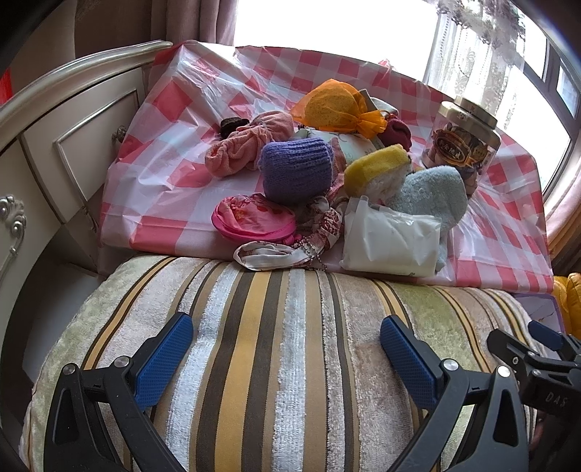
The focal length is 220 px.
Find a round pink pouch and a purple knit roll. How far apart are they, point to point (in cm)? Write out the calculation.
Round pink pouch: pixel (243, 218), depth ≈ 16.6 cm
Purple knit roll: pixel (295, 169), depth ≈ 16.9 cm
Offset in the image plane ≈ 5.6 cm
Depth offset = 16.9 − 16.6 = 0.3 cm
Total distance = √(offset in the image plane² + depth offset²) = √(5.6² + 0.3²) = 5.6 cm
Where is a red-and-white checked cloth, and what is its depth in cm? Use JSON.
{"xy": [160, 199], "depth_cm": 20.4}
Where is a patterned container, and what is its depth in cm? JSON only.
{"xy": [464, 139], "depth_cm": 23.3}
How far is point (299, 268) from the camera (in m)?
0.160
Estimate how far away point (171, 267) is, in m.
0.150
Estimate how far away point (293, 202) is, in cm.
18.4
